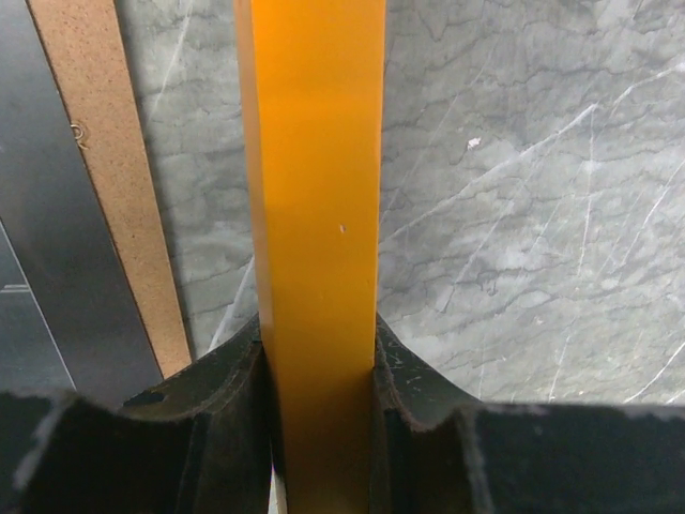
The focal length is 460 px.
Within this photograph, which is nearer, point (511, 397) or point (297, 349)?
point (297, 349)

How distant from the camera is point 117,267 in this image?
0.414ft

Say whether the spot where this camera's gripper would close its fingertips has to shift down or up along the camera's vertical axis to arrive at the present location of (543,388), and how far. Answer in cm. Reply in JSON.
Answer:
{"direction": "down", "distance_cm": 4.3}

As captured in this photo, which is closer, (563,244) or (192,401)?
(192,401)

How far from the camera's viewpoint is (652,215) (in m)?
0.187

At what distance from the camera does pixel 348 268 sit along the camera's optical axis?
0.279 ft

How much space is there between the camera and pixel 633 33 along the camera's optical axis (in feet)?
0.483

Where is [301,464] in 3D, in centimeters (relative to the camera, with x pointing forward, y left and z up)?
(10.2, 0.9, -4.6)

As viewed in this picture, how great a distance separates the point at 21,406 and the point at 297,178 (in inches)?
2.03

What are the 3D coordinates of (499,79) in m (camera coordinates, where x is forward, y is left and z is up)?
(0.140, -0.048, 0.054)

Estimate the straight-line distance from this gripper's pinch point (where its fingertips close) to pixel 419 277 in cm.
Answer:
3.8

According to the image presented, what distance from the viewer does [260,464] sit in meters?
0.098

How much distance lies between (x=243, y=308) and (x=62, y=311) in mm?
50

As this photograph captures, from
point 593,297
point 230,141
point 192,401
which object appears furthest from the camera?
point 593,297

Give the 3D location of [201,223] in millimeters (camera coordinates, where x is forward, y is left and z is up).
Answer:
(131, 40, 10)

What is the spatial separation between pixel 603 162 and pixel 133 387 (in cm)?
17.9

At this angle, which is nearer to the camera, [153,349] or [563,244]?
[153,349]

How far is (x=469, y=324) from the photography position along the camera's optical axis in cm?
18.2

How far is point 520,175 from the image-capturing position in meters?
0.158

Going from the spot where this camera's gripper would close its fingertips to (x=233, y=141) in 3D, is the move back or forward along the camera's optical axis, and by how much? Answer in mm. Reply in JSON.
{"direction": "back", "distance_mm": 25}

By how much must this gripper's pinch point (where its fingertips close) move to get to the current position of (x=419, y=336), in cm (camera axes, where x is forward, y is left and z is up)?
(2.7, -3.5, -1.2)

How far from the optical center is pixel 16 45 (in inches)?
3.87

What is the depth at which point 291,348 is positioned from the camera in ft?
0.295

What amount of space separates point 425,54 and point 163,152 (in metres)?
0.077

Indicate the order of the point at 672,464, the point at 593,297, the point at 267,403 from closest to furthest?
the point at 672,464 < the point at 267,403 < the point at 593,297

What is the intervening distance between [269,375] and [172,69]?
0.251ft

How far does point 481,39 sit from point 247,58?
86 millimetres
